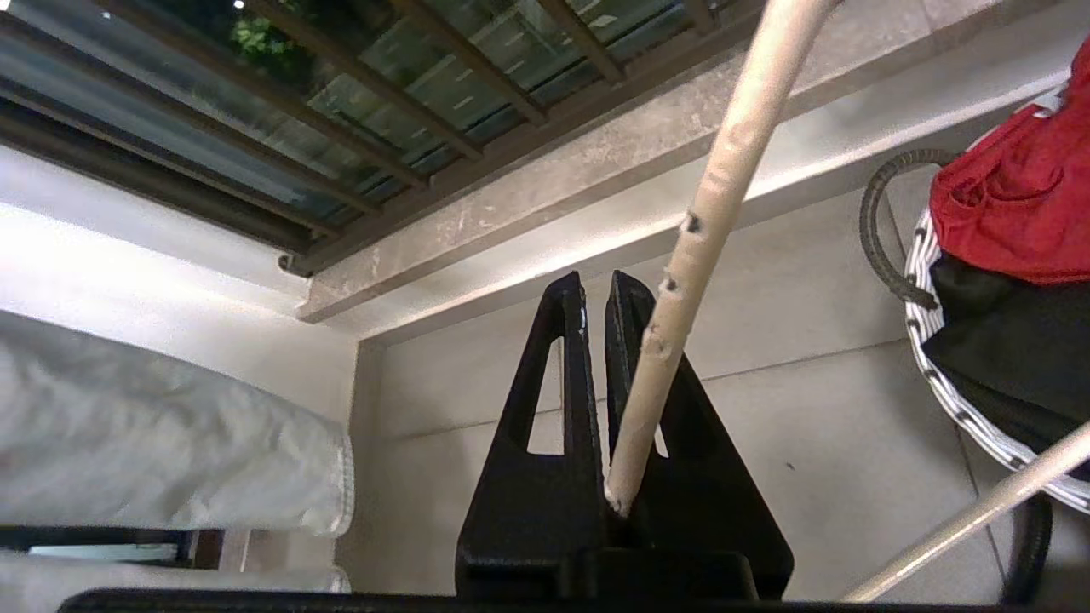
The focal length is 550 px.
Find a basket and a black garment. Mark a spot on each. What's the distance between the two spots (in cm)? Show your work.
Basket: pixel (914, 288), depth ≈ 45.9 cm
Black garment: pixel (1008, 350), depth ≈ 40.5 cm
Gap in the image plane ≈ 6.0 cm
Depth gap = 45.9 − 40.5 = 5.4 cm
Straight-line distance = √(gap in the image plane² + depth gap²) = √(6.0² + 5.4²) = 8.1 cm
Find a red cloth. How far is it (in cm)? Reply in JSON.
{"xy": [1012, 190], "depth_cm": 41.8}
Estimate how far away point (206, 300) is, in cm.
117.0
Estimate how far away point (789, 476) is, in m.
0.786
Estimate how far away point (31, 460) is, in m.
0.500
